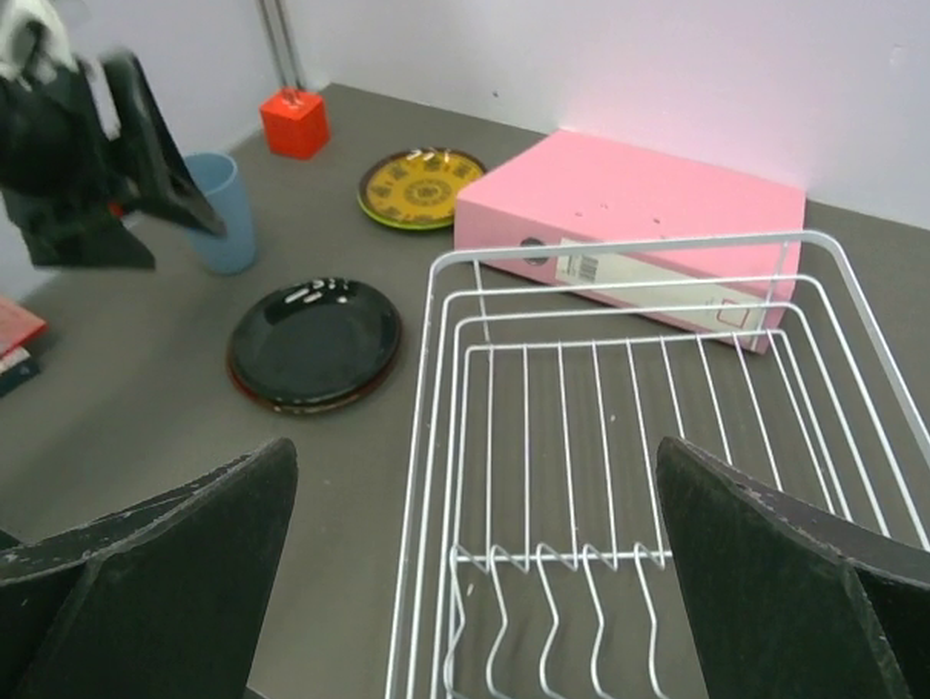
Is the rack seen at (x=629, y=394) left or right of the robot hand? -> right
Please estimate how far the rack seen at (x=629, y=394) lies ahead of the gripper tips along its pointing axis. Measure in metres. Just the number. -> 0.238
